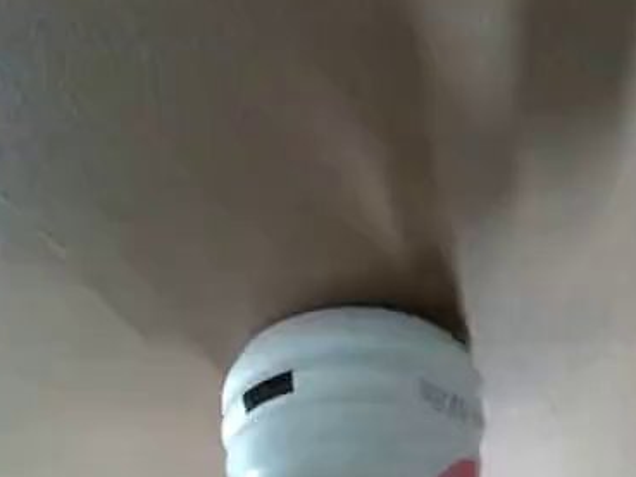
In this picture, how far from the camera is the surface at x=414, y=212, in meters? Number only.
0.124
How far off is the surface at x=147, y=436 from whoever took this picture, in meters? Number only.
0.198
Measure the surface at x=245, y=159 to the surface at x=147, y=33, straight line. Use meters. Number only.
0.025
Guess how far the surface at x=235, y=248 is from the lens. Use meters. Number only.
0.133
